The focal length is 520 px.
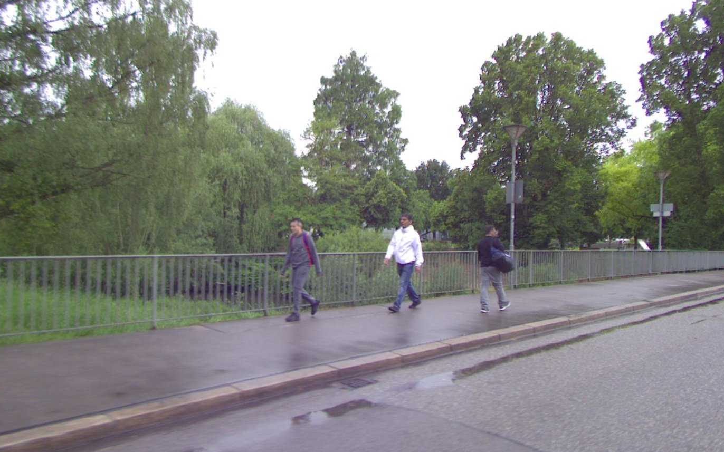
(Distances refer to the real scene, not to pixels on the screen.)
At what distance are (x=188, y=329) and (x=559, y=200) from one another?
33.5 m

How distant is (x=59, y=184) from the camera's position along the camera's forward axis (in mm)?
18086

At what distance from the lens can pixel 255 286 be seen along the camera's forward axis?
27.4ft

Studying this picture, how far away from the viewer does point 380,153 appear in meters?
78.1

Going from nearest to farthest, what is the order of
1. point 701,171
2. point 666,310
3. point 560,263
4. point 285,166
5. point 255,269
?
1. point 255,269
2. point 666,310
3. point 560,263
4. point 701,171
5. point 285,166

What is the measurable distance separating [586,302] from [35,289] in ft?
116

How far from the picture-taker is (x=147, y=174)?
1848 cm

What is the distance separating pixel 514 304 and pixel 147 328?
17.3m

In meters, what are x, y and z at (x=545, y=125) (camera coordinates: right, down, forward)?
(15.24, -8.11, 45.55)

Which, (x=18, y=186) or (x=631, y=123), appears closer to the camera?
(x=18, y=186)

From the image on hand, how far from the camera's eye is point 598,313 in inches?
404

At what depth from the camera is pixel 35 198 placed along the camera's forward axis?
18.0 meters

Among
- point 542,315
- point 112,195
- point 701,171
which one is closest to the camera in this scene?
point 542,315

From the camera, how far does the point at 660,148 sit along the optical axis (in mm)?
53972

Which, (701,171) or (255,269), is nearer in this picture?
(255,269)

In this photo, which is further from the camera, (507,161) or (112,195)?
(507,161)

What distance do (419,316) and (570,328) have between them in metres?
2.42

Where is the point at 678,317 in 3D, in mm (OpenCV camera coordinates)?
(5984, 1683, 10494)

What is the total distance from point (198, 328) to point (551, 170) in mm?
35446

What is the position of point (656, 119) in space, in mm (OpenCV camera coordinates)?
(29102, -10200, 54921)

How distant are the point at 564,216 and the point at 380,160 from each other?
3701 centimetres

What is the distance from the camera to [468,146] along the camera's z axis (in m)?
54.0

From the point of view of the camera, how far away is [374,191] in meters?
63.0
